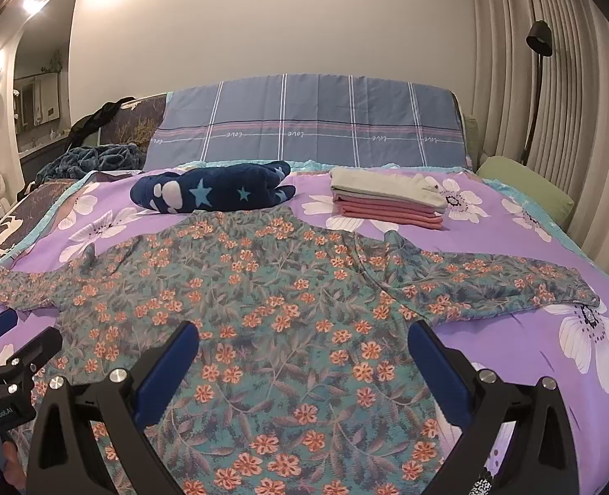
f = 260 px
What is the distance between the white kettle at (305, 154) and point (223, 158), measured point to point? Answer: not in frame
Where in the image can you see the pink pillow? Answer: not in this picture
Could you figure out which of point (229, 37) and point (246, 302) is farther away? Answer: point (229, 37)
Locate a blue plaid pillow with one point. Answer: (306, 122)
